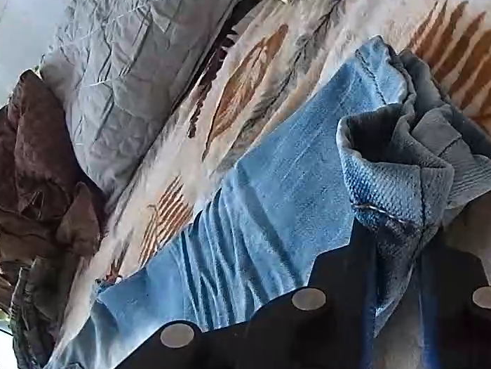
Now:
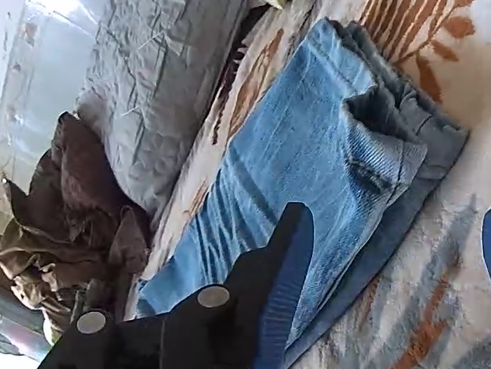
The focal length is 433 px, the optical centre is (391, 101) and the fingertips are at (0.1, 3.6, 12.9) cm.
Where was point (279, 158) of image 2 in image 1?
[301, 191]
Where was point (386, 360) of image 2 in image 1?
out of view
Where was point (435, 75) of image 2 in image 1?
out of view
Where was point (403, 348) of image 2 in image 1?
out of view
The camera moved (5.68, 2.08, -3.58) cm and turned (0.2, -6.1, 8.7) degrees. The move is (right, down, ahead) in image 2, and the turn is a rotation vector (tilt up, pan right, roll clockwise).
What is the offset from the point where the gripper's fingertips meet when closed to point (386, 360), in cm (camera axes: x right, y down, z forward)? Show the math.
Match in image 1: out of view, so can't triangulate
Depth by eye ≈ 14.9 cm
Right of the camera ≈ -0.2 cm
Down from the camera ≈ 10.2 cm
Offset = (right, down, depth) - fingertips = (-0.2, 10.2, 14.9) - (0.1, 3.6, 12.9) = (-0.3, 6.6, 2.0) cm
Would closing now pinch that exact spot? no
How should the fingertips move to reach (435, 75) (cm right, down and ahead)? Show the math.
Match in image 1: out of view, so can't triangulate
Depth by eye ≈ 19.1 cm
Right of the camera = (x - centre x) * depth / focal length = (435 - 391) * 19.1 / 433 = 1.9 cm
Down from the camera = (y - centre y) * depth / focal length = (75 - 101) * 19.1 / 433 = -1.1 cm
Offset = (right, down, depth) - fingertips = (1.9, -1.1, 19.1) - (0.1, 3.6, 12.9) = (1.8, -4.7, 6.2) cm
Would closing now pinch that exact spot? no
